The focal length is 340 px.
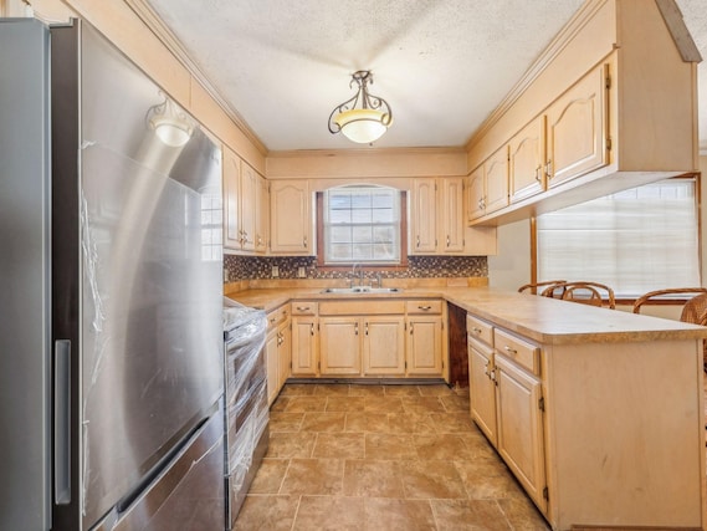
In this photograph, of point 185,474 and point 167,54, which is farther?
point 167,54

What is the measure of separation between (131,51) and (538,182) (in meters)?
2.28

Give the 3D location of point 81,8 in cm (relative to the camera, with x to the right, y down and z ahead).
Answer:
(-99, -93, 123)

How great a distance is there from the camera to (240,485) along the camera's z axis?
1.60 metres

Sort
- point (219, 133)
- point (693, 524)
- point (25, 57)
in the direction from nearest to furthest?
1. point (25, 57)
2. point (693, 524)
3. point (219, 133)

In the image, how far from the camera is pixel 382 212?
4022mm

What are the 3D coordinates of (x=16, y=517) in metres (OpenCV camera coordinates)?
(-0.64, 0.48, 0.64)

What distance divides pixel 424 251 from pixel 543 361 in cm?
221

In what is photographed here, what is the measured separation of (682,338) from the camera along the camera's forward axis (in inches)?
55.3

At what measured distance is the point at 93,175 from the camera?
2.21ft

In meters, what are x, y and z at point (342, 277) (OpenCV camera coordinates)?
(-0.13, 0.14, 3.93)

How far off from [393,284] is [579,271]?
2063 millimetres

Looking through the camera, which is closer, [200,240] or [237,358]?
[200,240]

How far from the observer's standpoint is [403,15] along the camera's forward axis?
1.66 meters

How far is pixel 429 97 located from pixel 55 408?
2.63m

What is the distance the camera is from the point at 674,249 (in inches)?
149

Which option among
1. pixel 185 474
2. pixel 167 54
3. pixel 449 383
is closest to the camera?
pixel 185 474

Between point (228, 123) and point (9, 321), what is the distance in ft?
7.74

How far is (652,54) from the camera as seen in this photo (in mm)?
1534

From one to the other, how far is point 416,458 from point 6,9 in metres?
2.57

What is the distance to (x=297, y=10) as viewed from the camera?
1.62 metres

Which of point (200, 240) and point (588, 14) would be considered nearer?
point (200, 240)

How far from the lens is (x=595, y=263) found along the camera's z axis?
3.85 metres
